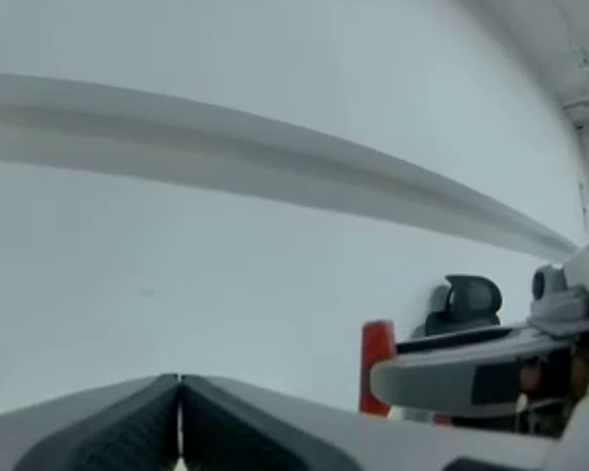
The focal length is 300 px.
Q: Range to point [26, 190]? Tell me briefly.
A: It's roughly 49.1 cm from the lens.
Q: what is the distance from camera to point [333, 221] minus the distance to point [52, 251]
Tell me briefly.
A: Around 45.9 cm deeper.
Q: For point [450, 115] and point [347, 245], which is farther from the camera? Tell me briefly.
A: Point [450, 115] is the farther one.
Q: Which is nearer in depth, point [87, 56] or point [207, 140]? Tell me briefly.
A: The nearer one is point [87, 56].
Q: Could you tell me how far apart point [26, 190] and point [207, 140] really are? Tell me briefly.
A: Straight line: 49.1 cm.
